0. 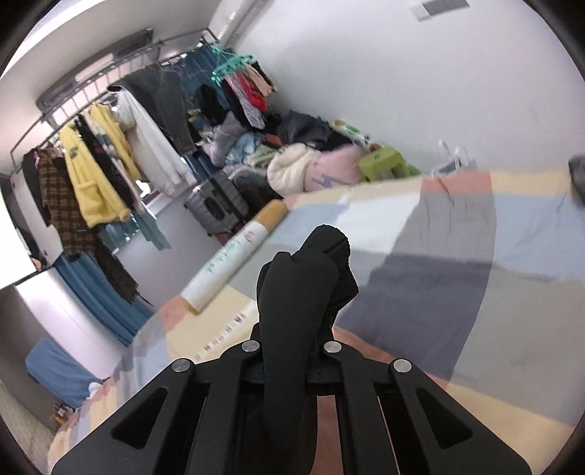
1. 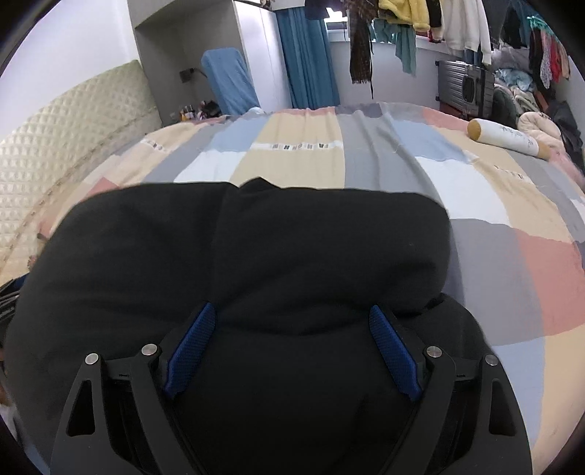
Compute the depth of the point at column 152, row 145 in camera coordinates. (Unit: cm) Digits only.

62.4

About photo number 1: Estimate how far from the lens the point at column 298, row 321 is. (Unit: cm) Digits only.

10.4

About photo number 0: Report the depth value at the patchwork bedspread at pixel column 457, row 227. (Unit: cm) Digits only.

28.7

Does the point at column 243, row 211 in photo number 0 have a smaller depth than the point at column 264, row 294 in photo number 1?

no

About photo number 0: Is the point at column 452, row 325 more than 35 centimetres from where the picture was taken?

no

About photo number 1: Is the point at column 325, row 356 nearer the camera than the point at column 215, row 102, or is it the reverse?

point at column 325, row 356

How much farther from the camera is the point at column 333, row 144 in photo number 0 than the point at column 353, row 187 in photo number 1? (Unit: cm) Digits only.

102.7

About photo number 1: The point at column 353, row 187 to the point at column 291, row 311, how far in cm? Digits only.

27.6

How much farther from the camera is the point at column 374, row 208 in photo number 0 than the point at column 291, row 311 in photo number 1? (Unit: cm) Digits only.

36.9

